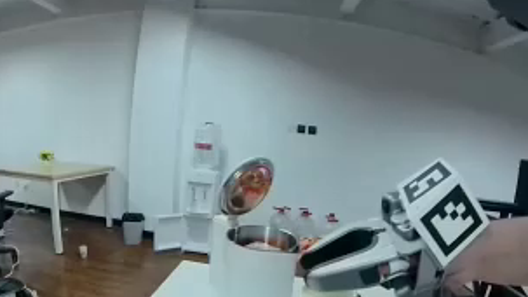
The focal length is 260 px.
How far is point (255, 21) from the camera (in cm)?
265.3
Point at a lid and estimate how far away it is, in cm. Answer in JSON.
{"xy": [246, 189], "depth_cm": 47.9}
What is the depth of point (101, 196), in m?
3.017
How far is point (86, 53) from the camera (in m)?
2.732
